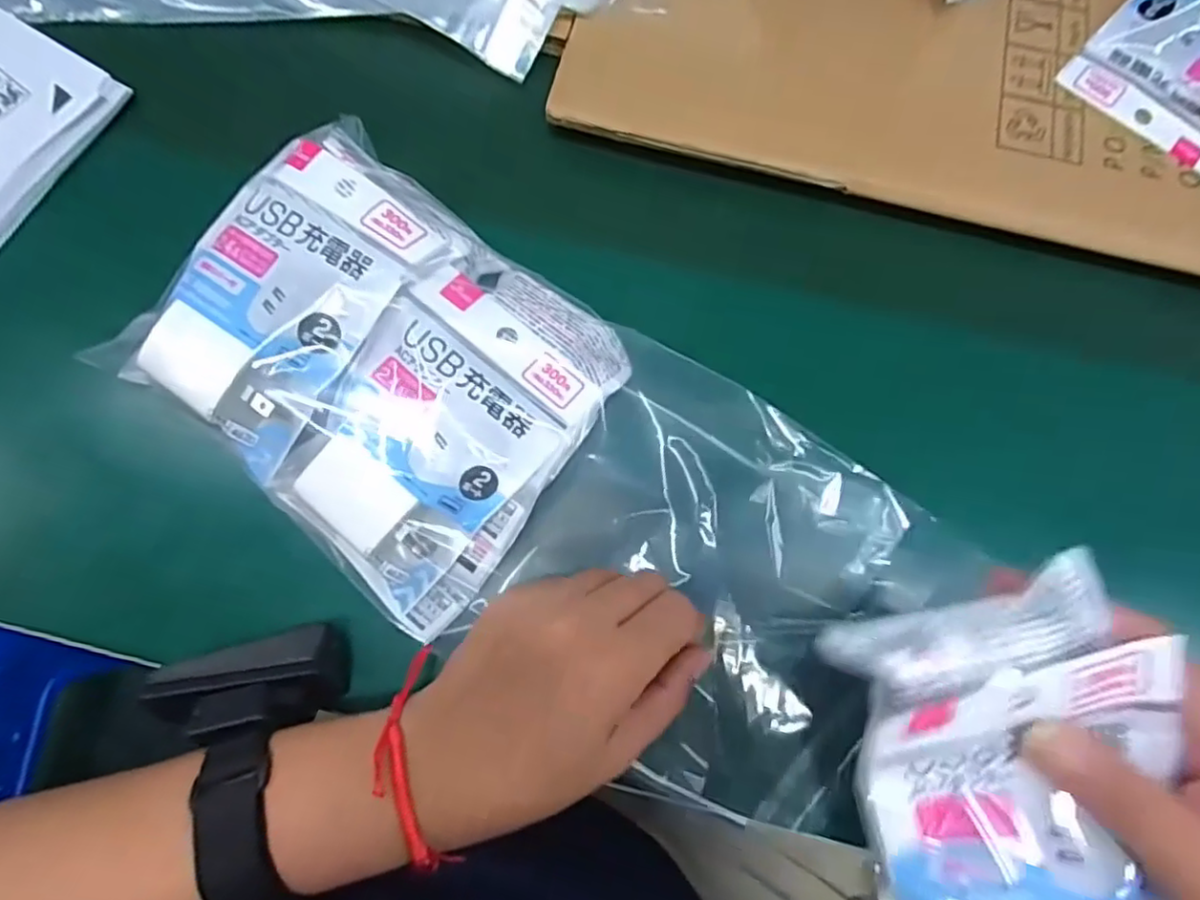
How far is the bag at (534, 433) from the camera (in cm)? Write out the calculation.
Endpoints: (114, 340), (851, 840)
Actual size: about 42.3 cm
Size in the image = sqrt((851 - 114)^2 + (840 - 340)^2) = 891 px
Focal length: about 640 px
Depth = focal length * actual size / size in the image = 640 * 42.3 / 891 = 30.4 cm
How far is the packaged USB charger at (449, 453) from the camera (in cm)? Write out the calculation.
Endpoints: (551, 287), (350, 576)
Actual size: about 16.0 cm
Size in the image = sqrt((551 - 350)^2 + (576 - 287)^2) = 352 px
Depth = focal length * actual size / size in the image = 640 * 16.0 / 352 = 29.1 cm
